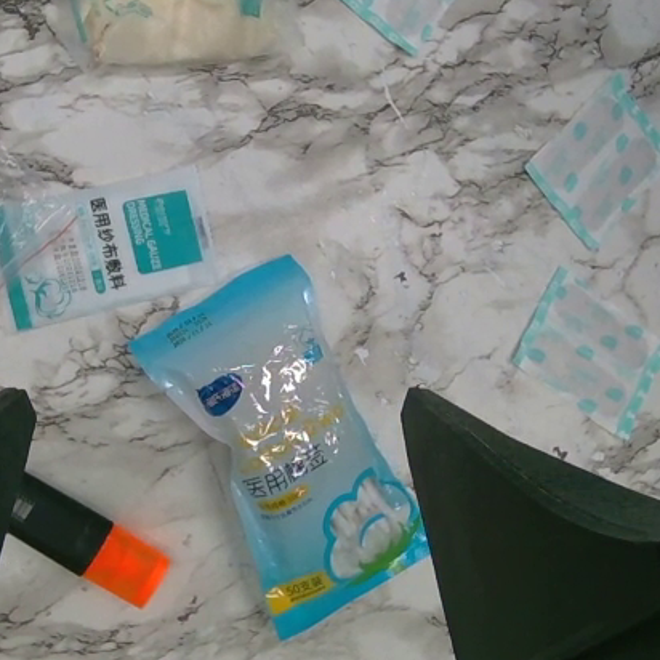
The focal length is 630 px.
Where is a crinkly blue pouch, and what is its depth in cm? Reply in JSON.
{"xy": [289, 462], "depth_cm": 28.7}
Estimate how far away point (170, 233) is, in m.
0.306
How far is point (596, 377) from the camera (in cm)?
36.0
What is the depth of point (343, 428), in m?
0.300
